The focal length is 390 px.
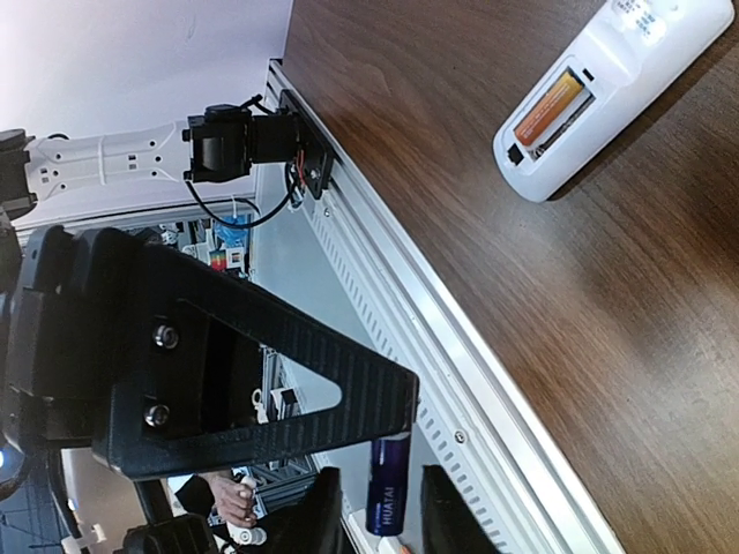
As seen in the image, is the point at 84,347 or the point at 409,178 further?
the point at 409,178

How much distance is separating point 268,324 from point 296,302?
20.70 inches

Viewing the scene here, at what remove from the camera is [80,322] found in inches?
3.24

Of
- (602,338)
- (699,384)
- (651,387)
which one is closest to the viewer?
(699,384)

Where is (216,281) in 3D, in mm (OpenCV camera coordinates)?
(-39, 2, 92)

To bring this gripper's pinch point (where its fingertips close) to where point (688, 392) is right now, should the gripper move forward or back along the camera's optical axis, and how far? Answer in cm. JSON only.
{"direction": "forward", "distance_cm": 3.7}

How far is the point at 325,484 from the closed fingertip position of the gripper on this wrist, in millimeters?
19

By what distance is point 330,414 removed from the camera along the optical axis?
0.282 ft

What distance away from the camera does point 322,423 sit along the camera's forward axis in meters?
0.085

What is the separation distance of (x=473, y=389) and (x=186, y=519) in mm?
207

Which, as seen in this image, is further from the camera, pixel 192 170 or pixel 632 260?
pixel 192 170

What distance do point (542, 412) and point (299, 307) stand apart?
44.1 cm

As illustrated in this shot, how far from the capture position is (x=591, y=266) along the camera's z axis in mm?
172

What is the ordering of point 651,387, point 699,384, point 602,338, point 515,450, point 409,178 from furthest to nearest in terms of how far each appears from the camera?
point 409,178 → point 515,450 → point 602,338 → point 651,387 → point 699,384

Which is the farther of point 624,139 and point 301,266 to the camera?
point 301,266

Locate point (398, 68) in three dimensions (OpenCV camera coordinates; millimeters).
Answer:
(19, -164, 283)

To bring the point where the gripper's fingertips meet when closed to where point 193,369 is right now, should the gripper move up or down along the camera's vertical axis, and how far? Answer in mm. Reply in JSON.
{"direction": "up", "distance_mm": 29}

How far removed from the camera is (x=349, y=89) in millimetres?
358

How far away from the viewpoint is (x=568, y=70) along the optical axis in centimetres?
14.2

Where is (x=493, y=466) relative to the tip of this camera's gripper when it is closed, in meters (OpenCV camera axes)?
(0.084, 0.084, 0.160)

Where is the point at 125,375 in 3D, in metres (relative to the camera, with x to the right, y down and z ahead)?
(-0.064, 0.026, 0.084)

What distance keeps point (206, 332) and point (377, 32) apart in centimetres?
30.7

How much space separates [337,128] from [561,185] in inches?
10.94

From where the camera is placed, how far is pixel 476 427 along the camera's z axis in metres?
0.264

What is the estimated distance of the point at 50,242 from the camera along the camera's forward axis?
0.255ft

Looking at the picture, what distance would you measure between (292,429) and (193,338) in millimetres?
36

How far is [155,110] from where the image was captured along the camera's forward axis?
21.63 inches
